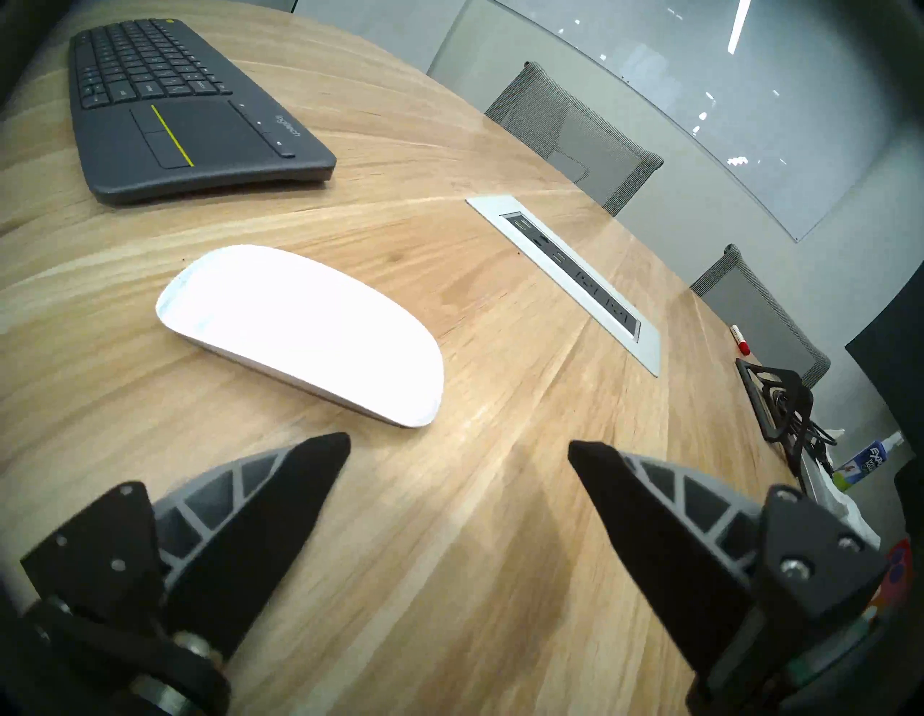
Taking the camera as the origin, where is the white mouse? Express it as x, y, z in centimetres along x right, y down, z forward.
(-6.8, -1.5, 12.4)

